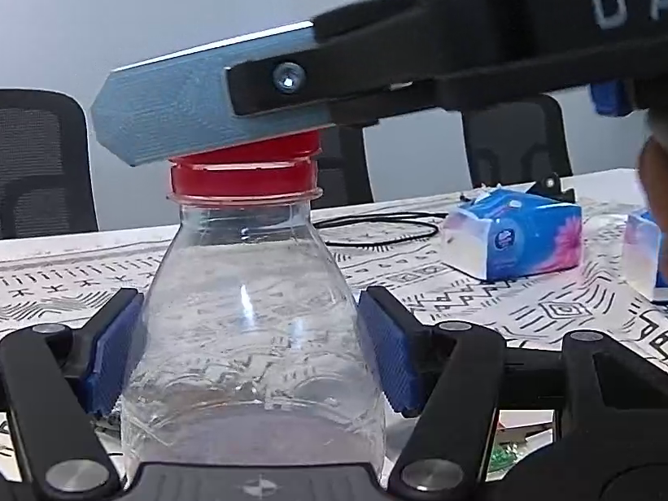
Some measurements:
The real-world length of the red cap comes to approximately 3 cm.
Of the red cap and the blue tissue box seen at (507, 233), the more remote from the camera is the blue tissue box.
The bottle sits 10 cm from the camera.
